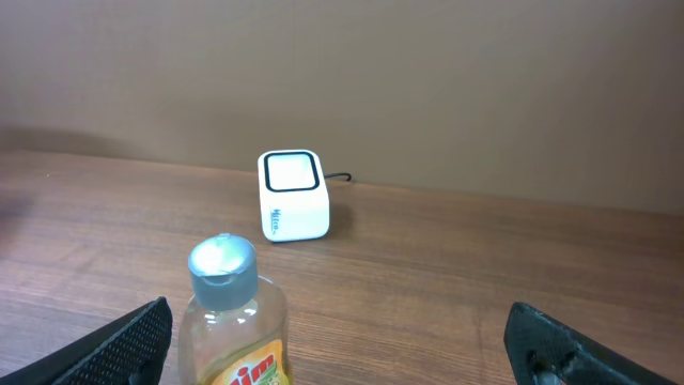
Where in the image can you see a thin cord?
(348, 175)

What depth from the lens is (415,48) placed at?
0.541m

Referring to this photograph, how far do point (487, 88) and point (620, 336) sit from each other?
371mm

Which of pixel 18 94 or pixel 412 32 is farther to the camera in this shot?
pixel 18 94

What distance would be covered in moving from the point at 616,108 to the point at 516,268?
12.33 inches

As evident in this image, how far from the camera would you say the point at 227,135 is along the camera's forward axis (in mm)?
673

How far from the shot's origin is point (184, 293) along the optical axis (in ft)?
1.228

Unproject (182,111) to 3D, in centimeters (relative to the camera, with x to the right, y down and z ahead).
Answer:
(-30.4, -15.5, 67.1)

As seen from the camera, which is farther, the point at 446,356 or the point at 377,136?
the point at 377,136

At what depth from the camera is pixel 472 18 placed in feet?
1.665

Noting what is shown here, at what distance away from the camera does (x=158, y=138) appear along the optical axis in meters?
0.706

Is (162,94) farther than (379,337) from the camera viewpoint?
Yes

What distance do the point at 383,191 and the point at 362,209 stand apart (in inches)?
3.05

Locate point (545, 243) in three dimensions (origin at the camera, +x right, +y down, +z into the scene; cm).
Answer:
(29.0, 7.2, 48.2)

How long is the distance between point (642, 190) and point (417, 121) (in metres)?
0.385

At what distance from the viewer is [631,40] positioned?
48.0cm

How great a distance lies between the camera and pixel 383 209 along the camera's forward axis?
0.559 meters

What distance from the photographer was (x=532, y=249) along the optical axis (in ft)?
1.522
